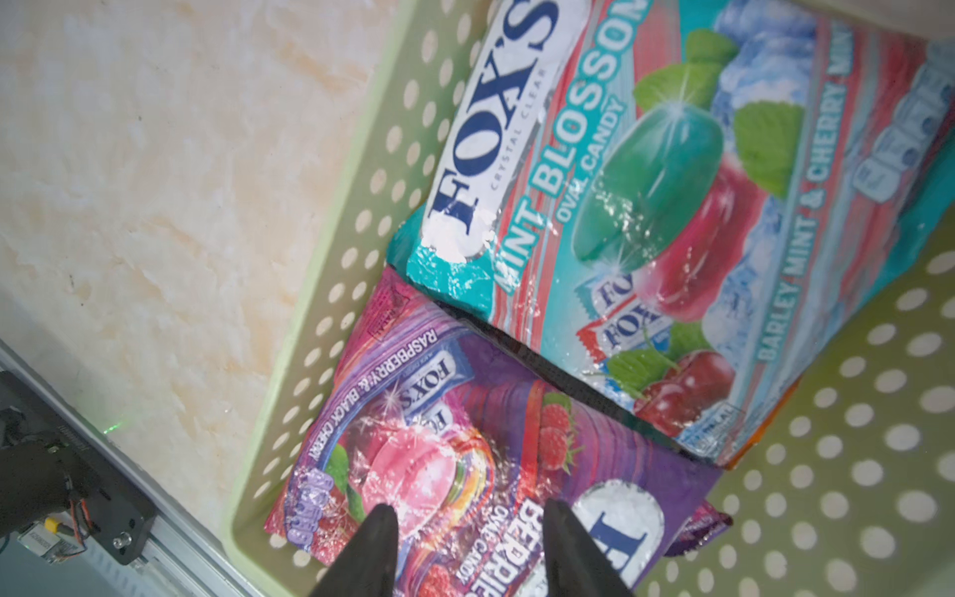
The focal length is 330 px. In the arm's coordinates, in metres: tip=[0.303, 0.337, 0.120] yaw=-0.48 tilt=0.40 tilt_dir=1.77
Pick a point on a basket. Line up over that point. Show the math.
Basket: pixel (432, 48)
Going straight down, the gripper lands at: (492, 458)
Offset right in the picture ≈ -0.026 m
Offset up in the picture ≈ 0.135 m
Picture right, in the arm's axes = (cos(yaw), sin(yaw)) = (cos(-0.48), sin(-0.48)) = (0.887, -0.462)
Picture up, in the arm's axes = (-sin(yaw), cos(yaw)) = (0.462, 0.887)
Move = offset right × picture right + offset up × picture up = -0.026 × (0.887, -0.462) + 0.135 × (0.462, 0.887) = (0.039, 0.132) m
Goal = tip + move = (0.303, 0.337) + (0.039, 0.132) = (0.342, 0.469) m
Length of the move = √(0.039² + 0.132²) = 0.138 m
Lined up already (within 0.02 m)? 0.138 ≥ 0.02, so no
